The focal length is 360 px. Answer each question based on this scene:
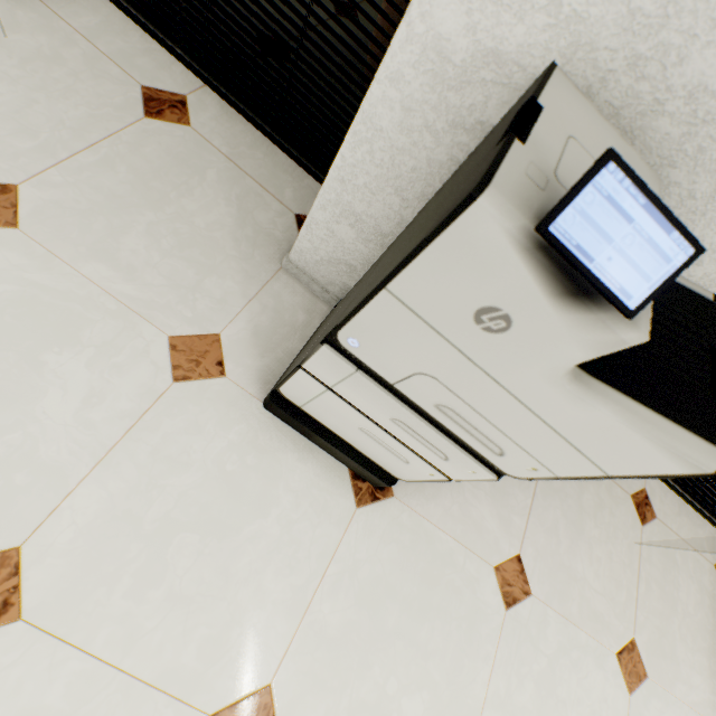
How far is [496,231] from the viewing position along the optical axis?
1.26 feet

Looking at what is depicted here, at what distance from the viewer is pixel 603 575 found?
1678 millimetres

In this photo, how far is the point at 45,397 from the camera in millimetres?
988

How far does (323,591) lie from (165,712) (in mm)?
471

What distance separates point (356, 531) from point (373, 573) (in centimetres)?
15

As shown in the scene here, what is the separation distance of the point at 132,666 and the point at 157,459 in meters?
0.50

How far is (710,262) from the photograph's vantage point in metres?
0.74

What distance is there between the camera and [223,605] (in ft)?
3.34

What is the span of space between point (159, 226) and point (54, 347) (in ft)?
1.73

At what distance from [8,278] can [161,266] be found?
1.30 ft

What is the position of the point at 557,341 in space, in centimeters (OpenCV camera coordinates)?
(25, -2, 46)

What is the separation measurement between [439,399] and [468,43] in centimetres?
67

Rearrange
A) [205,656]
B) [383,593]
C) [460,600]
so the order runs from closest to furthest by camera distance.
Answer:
[205,656]
[383,593]
[460,600]

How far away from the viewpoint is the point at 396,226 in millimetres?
1040

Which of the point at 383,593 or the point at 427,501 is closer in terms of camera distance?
the point at 383,593

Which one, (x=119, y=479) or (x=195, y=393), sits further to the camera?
(x=195, y=393)

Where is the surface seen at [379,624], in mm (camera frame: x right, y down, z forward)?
(72, 882, 1184)

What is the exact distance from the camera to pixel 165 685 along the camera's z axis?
0.92 meters

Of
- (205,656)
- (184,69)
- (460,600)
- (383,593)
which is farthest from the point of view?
(184,69)

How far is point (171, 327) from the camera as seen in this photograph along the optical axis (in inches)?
46.8

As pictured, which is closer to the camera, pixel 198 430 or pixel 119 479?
pixel 119 479

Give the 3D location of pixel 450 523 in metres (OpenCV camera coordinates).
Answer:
(0.36, 0.65, 1.41)

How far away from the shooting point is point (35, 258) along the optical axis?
1079 mm
